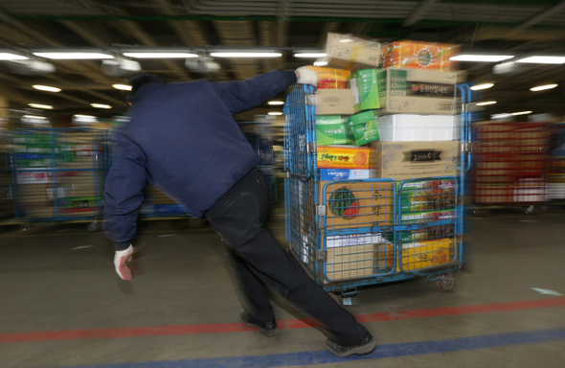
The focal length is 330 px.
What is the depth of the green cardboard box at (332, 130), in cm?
318.9
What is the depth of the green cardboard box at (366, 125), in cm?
303.7
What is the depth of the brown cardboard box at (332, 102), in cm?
305.7
